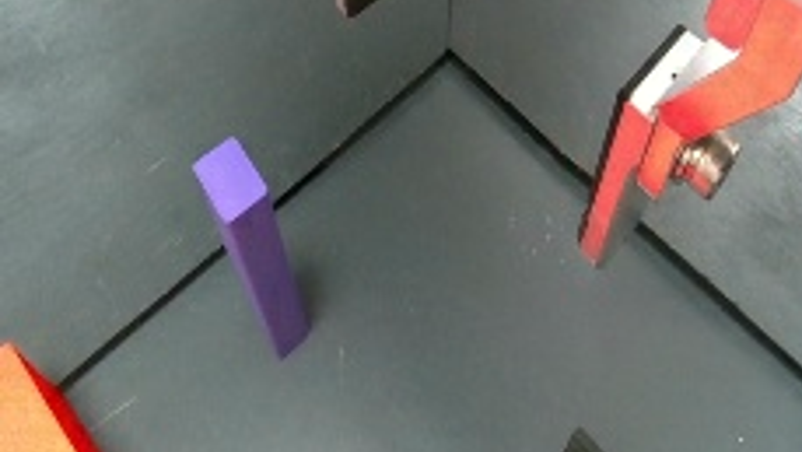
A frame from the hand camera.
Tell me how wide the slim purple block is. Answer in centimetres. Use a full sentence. Side to side, the width of the slim purple block is about 2.1 cm.
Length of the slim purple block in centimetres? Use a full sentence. Taking its longest dimension, the slim purple block measures about 10.1 cm.
